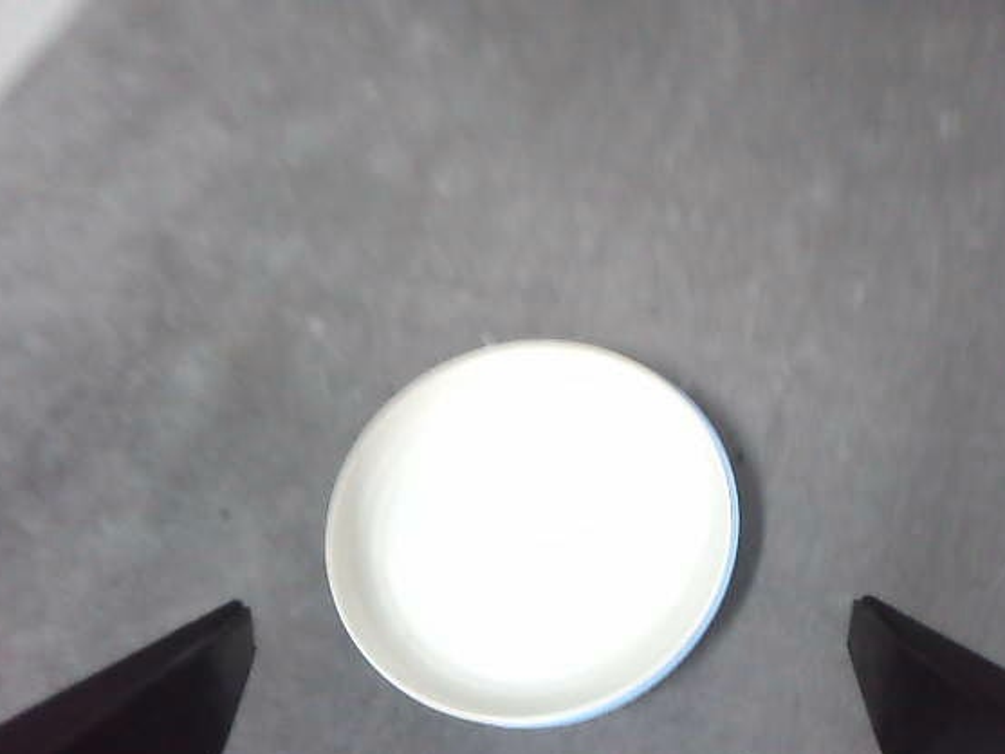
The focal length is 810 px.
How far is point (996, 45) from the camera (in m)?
0.509
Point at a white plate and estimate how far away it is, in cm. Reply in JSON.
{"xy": [533, 518], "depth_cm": 43.0}
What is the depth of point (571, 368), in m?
0.446
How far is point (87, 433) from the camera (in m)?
0.536
